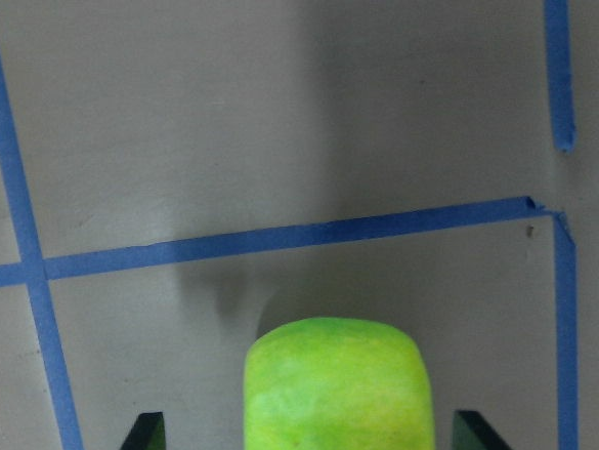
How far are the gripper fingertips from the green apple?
1.3 cm.
